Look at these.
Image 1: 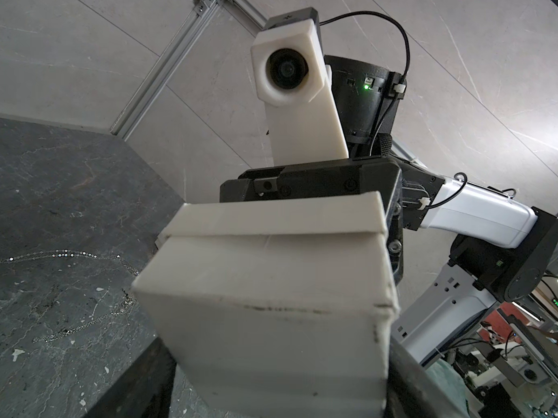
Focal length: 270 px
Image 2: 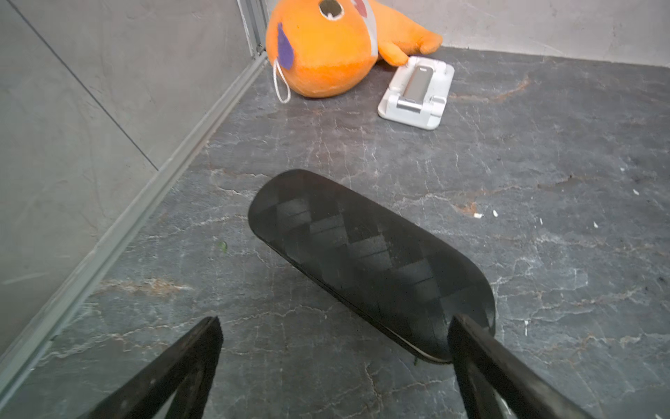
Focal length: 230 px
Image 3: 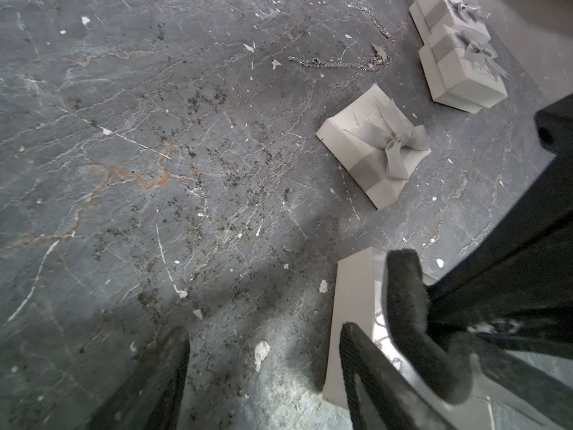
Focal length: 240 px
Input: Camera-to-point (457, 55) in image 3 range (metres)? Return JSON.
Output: {"estimate_m": 0.263}
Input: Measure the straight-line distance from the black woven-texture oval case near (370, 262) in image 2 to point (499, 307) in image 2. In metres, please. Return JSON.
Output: {"estimate_m": 0.093}
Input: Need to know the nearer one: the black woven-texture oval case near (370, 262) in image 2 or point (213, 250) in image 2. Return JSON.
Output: {"estimate": "black woven-texture oval case near (370, 262) in image 2"}
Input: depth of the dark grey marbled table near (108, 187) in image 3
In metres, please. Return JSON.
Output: {"estimate_m": 0.118}
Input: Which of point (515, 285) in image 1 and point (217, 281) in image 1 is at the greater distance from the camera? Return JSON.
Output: {"estimate": "point (515, 285) in image 1"}
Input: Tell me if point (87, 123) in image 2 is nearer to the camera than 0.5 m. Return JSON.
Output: {"estimate": true}
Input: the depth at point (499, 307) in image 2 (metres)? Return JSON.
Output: {"estimate_m": 0.153}
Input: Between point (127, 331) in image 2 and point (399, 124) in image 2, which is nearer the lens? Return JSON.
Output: {"estimate": "point (127, 331) in image 2"}
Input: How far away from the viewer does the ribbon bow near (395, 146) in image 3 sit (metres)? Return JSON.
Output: {"estimate_m": 0.181}
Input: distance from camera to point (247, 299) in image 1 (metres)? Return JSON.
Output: {"estimate_m": 0.064}
